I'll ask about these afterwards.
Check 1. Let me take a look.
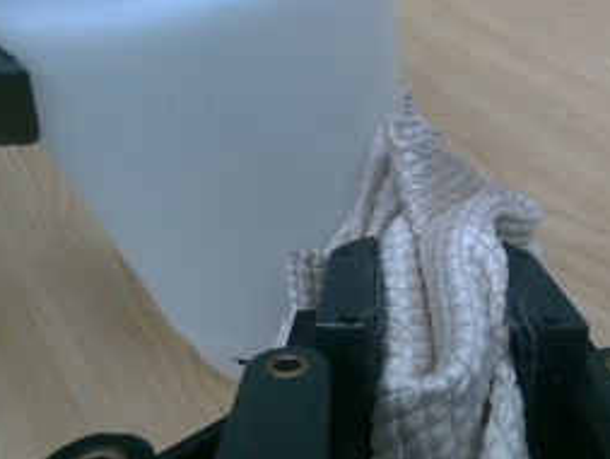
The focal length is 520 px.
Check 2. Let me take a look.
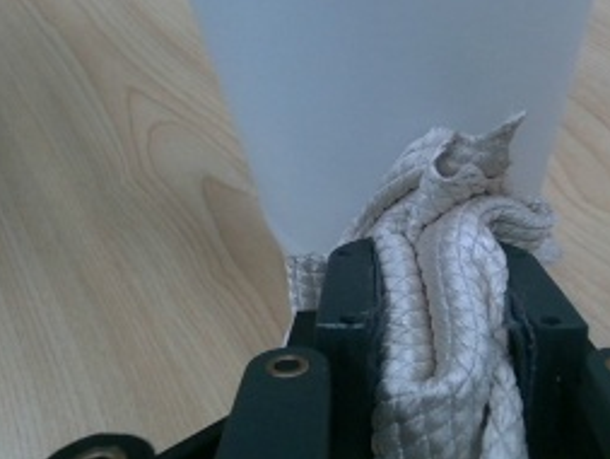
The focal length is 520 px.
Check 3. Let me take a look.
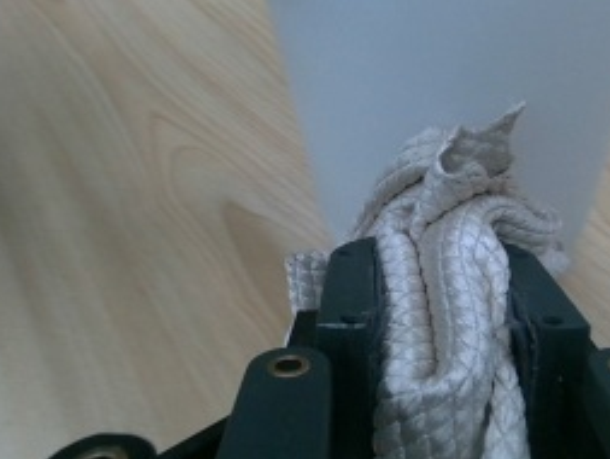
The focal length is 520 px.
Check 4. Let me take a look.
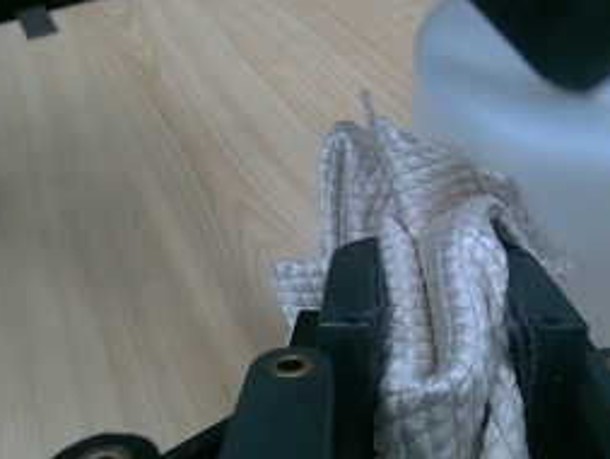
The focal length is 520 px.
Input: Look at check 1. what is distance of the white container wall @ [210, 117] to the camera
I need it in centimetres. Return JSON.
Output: {"result_cm": 10.0}
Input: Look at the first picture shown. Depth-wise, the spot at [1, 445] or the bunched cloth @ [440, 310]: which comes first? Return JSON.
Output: {"result": "bunched cloth @ [440, 310]"}
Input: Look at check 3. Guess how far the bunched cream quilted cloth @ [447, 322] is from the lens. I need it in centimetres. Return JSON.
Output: {"result_cm": 8.2}
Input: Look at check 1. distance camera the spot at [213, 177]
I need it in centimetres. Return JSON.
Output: {"result_cm": 10.9}
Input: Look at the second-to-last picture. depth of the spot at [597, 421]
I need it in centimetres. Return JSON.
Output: {"result_cm": 6.0}
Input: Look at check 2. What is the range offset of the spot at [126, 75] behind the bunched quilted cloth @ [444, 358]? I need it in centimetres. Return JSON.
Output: {"result_cm": 17.5}
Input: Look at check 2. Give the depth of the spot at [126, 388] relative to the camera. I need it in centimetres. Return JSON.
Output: {"result_cm": 15.9}
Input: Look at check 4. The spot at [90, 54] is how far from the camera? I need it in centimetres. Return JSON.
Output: {"result_cm": 38.6}
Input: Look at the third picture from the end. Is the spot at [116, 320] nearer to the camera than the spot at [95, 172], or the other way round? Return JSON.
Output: {"result": "spot at [116, 320]"}
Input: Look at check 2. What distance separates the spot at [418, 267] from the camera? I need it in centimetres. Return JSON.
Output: {"result_cm": 9.6}
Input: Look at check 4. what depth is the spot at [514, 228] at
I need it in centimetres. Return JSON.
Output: {"result_cm": 10.3}
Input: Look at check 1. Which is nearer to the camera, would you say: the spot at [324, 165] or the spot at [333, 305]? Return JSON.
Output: {"result": "spot at [333, 305]"}
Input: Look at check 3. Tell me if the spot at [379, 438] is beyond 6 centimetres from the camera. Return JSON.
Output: {"result": true}
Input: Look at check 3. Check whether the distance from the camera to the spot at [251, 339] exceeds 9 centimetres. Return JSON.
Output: {"result": true}
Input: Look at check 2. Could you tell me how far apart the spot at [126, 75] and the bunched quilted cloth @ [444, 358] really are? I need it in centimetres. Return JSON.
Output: {"result_cm": 22.1}
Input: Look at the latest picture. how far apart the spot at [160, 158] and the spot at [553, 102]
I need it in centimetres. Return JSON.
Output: {"result_cm": 23.5}
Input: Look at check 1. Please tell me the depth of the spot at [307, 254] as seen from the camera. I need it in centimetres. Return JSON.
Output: {"result_cm": 10.9}
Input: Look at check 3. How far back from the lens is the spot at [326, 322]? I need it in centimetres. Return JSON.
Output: {"result_cm": 7.6}
